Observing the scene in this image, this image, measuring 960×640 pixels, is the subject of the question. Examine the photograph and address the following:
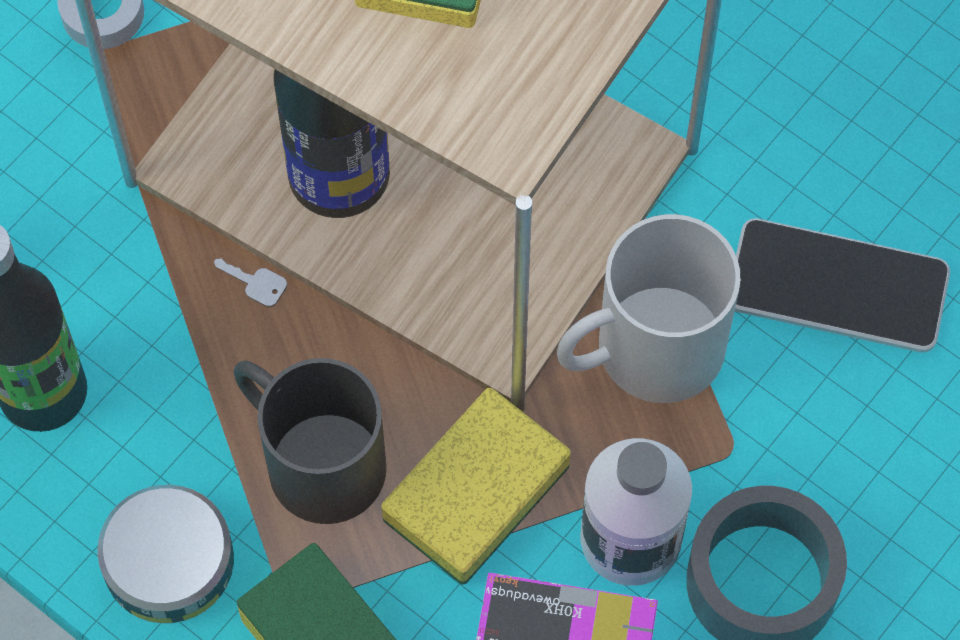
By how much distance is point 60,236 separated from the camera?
1.87 meters

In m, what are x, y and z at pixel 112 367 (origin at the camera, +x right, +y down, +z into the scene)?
(-0.246, 0.032, 1.832)

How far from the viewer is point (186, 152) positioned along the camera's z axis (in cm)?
188.1

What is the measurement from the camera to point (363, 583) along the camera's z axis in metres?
1.77

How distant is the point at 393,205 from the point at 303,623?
31.0 cm

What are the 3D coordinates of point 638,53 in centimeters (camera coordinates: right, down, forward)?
(11.1, -18.7, 192.6)

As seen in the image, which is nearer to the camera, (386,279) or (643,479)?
(643,479)

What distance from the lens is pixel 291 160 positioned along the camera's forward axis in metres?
1.81

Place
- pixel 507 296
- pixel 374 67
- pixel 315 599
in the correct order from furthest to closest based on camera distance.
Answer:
pixel 507 296, pixel 315 599, pixel 374 67

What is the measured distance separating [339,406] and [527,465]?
0.428ft

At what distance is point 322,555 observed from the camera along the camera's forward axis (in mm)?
1736

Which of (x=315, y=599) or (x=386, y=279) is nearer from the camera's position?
(x=315, y=599)

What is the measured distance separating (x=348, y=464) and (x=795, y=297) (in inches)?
13.50

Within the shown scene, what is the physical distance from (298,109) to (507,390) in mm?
237

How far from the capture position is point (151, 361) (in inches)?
72.19

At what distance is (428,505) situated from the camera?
5.774 ft

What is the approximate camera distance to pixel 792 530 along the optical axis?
177.6cm
